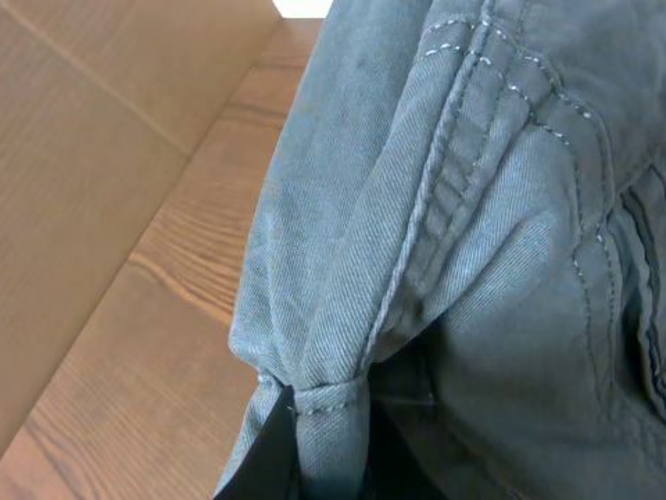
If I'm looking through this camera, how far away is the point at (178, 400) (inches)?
14.9
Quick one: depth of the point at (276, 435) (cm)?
6.9
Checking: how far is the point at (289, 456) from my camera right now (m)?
0.064
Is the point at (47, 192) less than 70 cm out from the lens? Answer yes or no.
Yes.
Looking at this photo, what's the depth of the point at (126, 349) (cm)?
43.0
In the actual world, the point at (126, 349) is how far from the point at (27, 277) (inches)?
4.5
